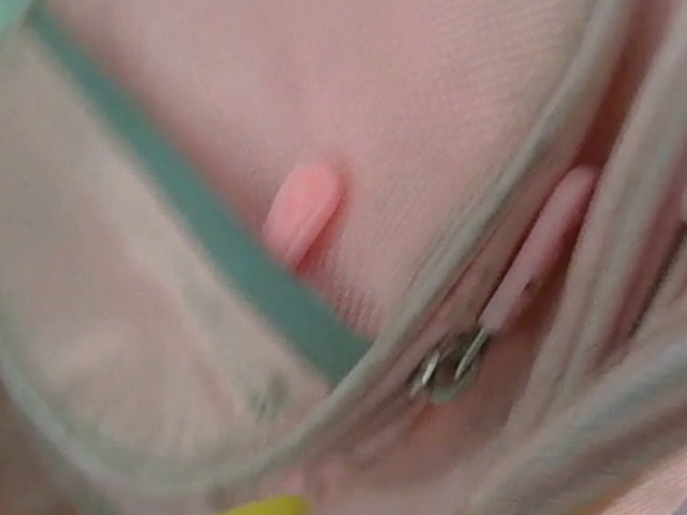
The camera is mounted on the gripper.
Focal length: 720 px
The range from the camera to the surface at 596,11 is 121 mm.
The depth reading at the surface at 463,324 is 132 mm.
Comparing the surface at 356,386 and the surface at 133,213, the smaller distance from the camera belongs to the surface at 356,386.
